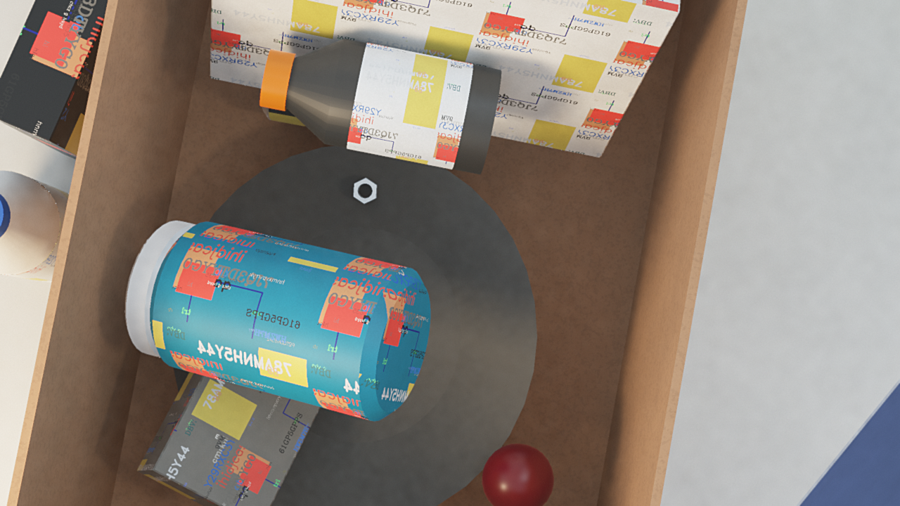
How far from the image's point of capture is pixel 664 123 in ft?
3.065

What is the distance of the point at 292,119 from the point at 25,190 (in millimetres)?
163

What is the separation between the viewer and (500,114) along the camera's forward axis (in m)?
0.838

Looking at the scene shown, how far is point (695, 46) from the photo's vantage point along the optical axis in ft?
2.804

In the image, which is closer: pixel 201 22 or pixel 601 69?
pixel 601 69

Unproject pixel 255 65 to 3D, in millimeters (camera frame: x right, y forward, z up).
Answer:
(-106, 829, 102)

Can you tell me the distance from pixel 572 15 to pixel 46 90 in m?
0.271

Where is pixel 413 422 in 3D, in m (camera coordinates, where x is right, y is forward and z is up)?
(-0.021, 0.876, -0.098)

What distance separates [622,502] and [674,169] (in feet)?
0.610

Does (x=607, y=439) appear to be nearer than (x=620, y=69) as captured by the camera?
No

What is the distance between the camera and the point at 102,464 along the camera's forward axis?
2.880 feet

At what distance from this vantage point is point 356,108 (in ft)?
2.496

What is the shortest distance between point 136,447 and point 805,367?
412 mm

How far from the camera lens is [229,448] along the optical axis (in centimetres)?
82.7

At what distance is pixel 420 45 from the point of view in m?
0.786

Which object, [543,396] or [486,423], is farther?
[543,396]

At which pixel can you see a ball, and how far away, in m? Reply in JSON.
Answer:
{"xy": [517, 476], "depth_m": 0.819}

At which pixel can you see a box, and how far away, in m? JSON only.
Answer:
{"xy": [227, 443], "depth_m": 0.827}

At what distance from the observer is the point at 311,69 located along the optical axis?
0.767 meters
